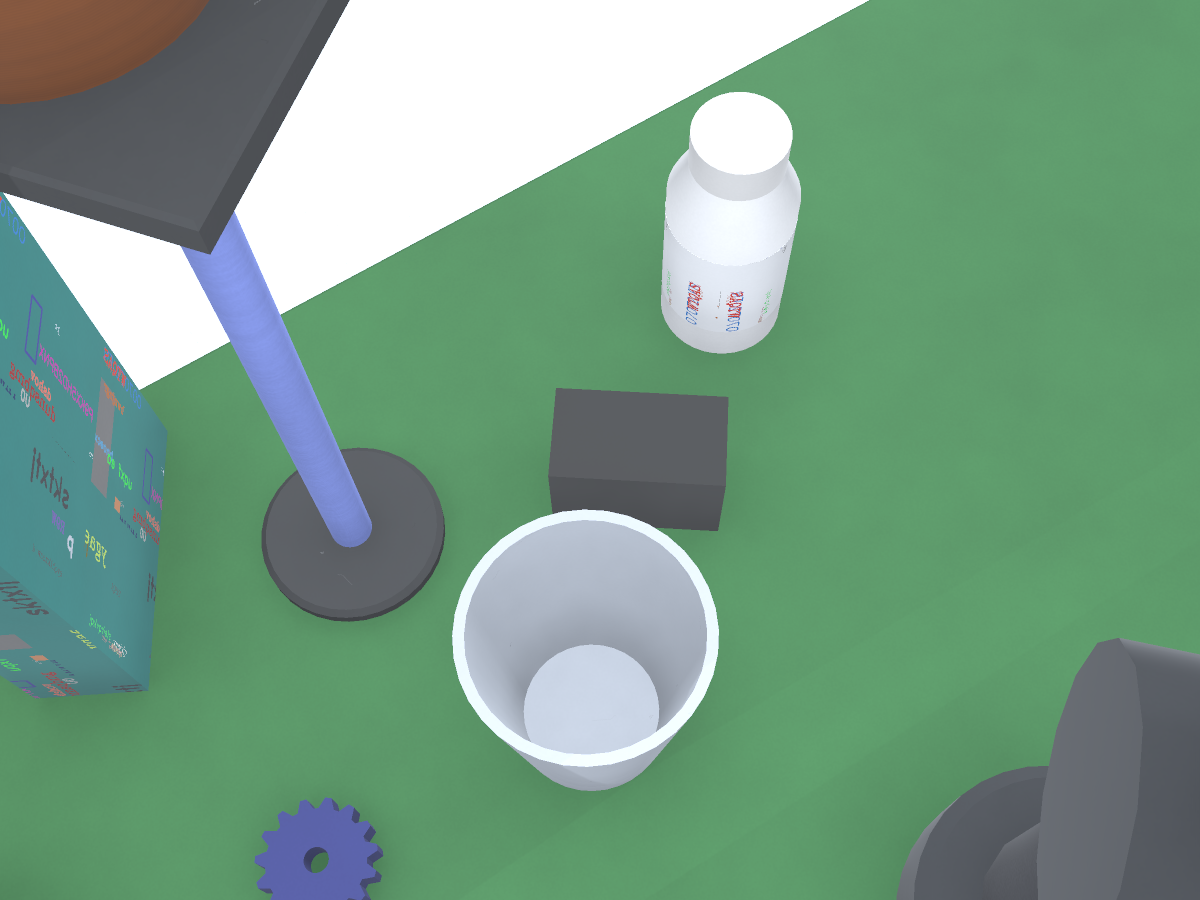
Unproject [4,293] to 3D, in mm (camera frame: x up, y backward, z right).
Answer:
(39, -341, -148)

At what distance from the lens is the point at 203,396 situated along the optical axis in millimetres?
475

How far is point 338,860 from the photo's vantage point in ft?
1.308

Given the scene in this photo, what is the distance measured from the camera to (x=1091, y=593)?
441mm

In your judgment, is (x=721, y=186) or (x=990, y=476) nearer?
(x=721, y=186)

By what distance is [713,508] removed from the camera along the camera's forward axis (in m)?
0.434

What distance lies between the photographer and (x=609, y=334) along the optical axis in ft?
1.586

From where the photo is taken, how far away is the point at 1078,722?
0.273 metres

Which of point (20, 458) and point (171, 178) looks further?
point (20, 458)

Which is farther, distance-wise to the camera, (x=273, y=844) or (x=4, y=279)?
(x=273, y=844)

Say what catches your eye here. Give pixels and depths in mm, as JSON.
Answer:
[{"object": "cup", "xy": [586, 644], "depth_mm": 431}, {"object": "bottle", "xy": [729, 224], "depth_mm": 414}]

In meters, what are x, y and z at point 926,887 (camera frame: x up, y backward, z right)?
(-0.118, -0.371, 0.088)

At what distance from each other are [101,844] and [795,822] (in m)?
0.208

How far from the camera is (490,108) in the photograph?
1.392 metres

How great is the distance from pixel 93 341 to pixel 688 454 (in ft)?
0.590

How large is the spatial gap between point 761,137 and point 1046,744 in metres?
0.203

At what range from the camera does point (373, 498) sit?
44.9cm
